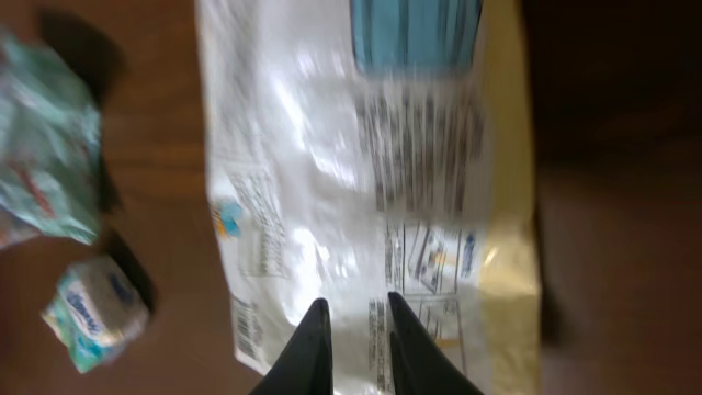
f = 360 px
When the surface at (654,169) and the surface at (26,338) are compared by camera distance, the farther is the surface at (26,338).
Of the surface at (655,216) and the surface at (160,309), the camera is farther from the surface at (160,309).
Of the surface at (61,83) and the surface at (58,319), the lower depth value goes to the surface at (61,83).
